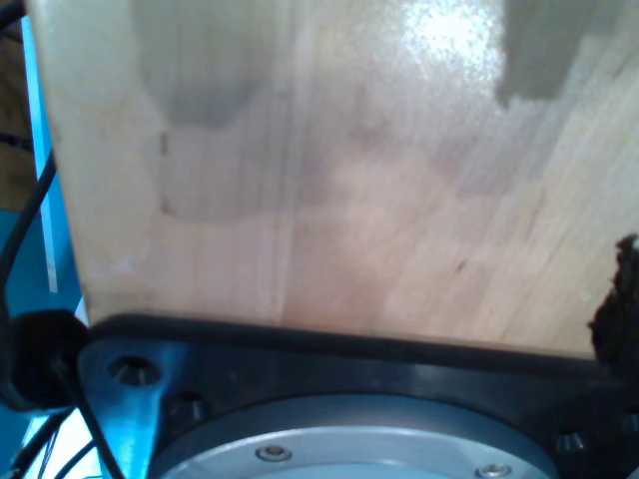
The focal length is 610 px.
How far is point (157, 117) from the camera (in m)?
0.101
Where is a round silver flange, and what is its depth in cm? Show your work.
Position in the image: (335, 436)
Edges: (183, 437), (526, 437)
Apparent size = 526 - 183 = 343 px
Actual size ≈ 8.3 cm
Depth = focal length × actual size / apparent size = 610 × 8.3 / 343 = 14.8 cm
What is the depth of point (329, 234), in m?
0.119
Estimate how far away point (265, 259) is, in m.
0.124
